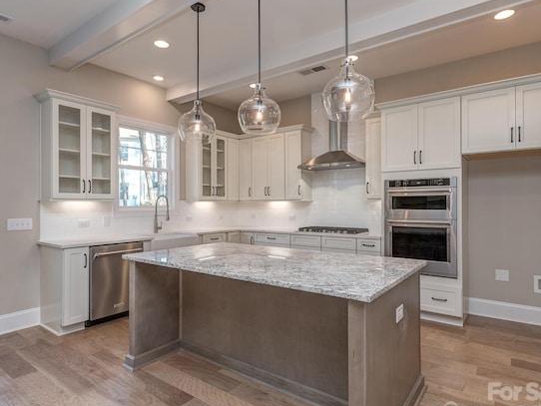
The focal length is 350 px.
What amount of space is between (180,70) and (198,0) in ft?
6.42

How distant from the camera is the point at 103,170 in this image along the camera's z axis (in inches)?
164

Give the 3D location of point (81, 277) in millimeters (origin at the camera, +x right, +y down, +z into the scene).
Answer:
(-1937, 766, 3552)

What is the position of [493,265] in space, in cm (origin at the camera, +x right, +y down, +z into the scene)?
(253, 71, 391)

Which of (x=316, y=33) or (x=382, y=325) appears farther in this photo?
(x=316, y=33)

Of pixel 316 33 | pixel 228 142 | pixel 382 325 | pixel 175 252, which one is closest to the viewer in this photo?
pixel 382 325

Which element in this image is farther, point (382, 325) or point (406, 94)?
point (406, 94)

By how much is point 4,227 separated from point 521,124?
5236mm

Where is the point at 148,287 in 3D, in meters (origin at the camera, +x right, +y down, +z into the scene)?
(-0.98, 0.68, 2.79)

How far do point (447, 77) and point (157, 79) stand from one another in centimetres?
374

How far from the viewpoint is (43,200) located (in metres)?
3.78

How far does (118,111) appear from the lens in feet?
14.5

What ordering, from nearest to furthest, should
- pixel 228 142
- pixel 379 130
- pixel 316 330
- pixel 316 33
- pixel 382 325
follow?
1. pixel 382 325
2. pixel 316 330
3. pixel 316 33
4. pixel 379 130
5. pixel 228 142

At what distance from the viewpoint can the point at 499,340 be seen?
3.27m

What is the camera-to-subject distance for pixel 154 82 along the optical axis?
16.0 ft

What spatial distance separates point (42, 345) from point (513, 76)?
18.0 ft

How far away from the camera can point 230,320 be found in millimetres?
2669

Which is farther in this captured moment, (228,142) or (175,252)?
(228,142)

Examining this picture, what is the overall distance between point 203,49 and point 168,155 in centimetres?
185

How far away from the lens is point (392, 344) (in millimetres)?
1946

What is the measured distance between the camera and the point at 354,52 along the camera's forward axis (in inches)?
137

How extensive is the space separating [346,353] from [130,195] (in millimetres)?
3673

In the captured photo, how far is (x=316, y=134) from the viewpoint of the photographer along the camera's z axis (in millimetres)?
5388
